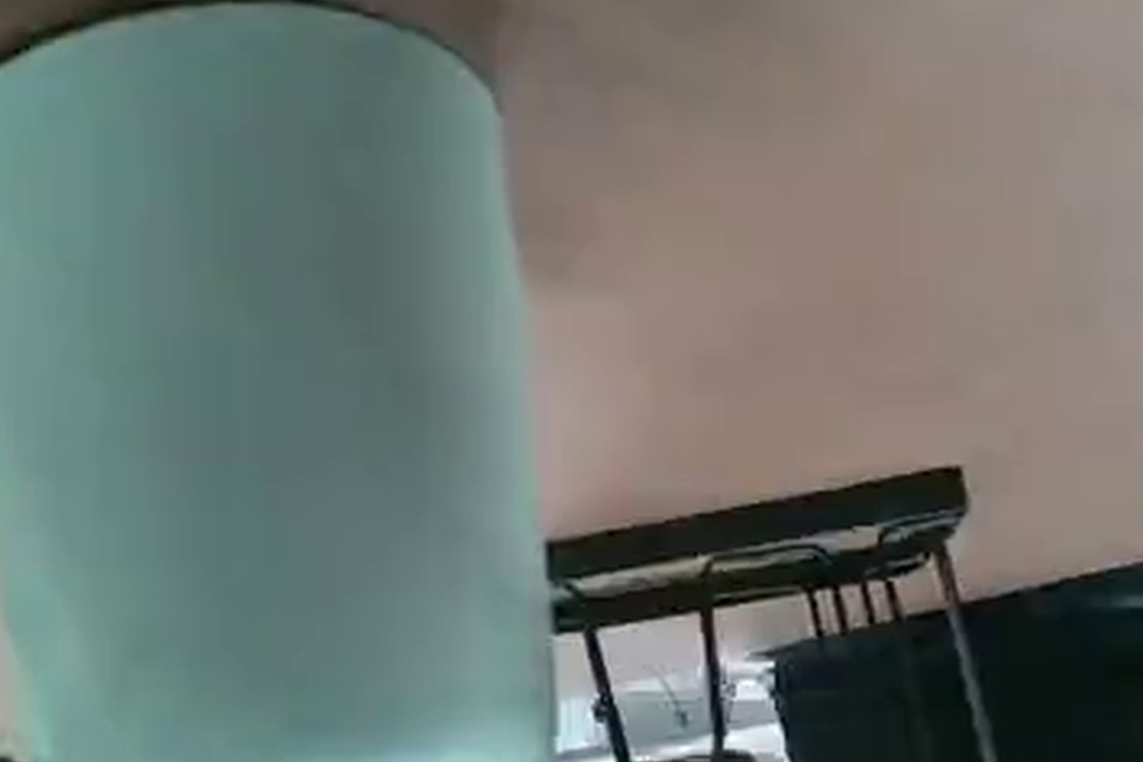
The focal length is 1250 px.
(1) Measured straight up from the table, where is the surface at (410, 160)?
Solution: 1.9 cm.
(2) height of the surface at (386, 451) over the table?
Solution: 5.2 cm.
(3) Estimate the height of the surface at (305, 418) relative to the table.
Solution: 4.9 cm.
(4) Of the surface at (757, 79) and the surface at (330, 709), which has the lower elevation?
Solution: The surface at (757, 79).
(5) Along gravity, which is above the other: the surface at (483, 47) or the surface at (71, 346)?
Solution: The surface at (71, 346).
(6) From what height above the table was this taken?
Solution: 8.8 cm.
